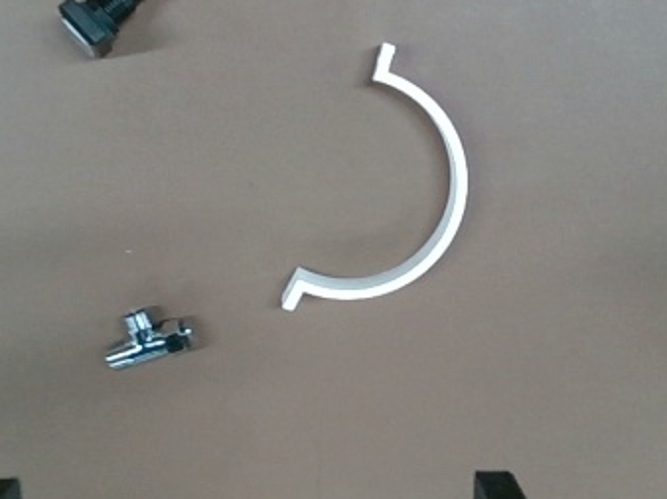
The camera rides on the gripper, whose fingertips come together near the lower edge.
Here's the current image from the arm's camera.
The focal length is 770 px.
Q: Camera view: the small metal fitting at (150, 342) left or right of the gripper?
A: Left.
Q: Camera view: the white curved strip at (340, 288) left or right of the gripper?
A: Right.
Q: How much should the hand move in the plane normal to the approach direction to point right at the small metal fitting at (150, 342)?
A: Shift 3.8in left and 2.7in down.
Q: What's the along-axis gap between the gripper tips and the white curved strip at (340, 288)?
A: It's 14.6in.
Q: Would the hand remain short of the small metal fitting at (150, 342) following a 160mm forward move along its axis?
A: yes
